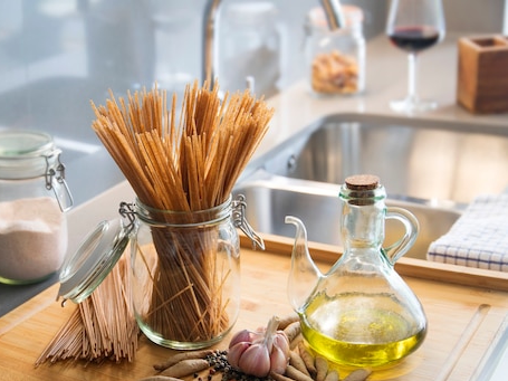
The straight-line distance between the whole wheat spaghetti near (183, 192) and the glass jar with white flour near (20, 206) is twenty-nine centimetres.
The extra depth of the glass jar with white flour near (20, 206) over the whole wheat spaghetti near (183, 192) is twenty-two centimetres.
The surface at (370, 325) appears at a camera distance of one hundred forty centimetres.
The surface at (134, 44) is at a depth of one hundred ninety-five centimetres.
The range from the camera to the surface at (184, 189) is one hundred forty-one centimetres.
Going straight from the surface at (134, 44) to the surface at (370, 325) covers sixty-nine centimetres.
